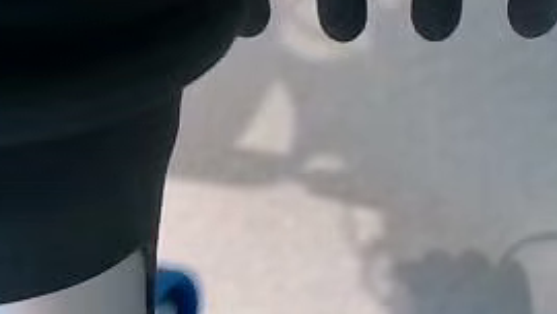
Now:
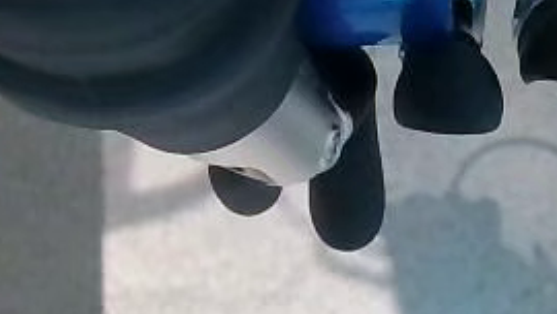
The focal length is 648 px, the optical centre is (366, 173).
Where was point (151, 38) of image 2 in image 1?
on the gripper
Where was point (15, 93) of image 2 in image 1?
on the gripper
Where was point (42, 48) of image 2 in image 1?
on the gripper
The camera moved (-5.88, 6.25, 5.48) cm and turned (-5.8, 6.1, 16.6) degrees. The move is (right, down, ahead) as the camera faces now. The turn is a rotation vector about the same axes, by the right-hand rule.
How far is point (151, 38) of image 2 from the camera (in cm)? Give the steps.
Same point in image 1: it moves with the camera, so can't triangulate
Depth ≈ 6.9 cm
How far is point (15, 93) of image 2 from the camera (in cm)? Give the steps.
Same point in image 1: it moves with the camera, so can't triangulate
Depth ≈ 7.6 cm
